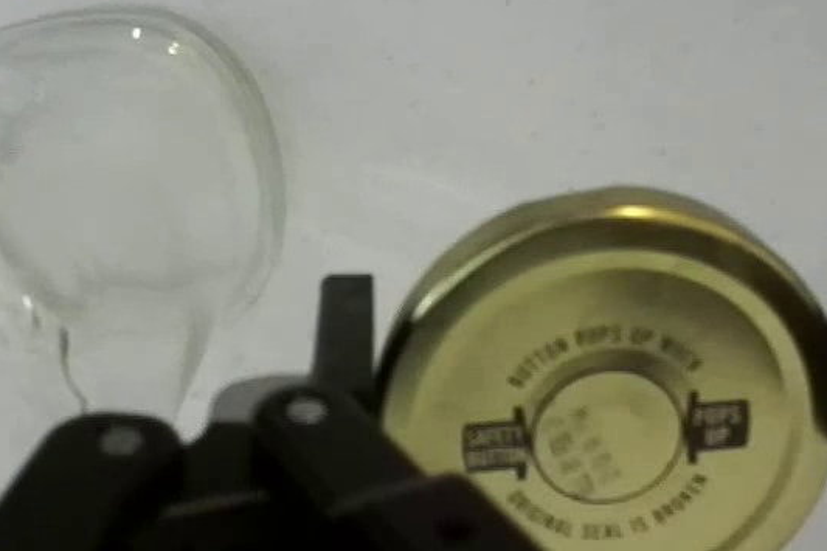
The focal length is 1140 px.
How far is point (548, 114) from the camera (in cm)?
28.1
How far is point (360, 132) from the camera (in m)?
0.289
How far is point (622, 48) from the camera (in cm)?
27.3
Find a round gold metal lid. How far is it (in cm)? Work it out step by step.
Position in the image: (609, 432)
Endpoints: (447, 250), (810, 510)
Apparent size = √((810 - 447)² + (510 - 250)²) = 447 px
Real size ≈ 6.5 cm
Depth = focal length × real size / apparent size = 1140 × 6.5 / 447 = 16.6 cm
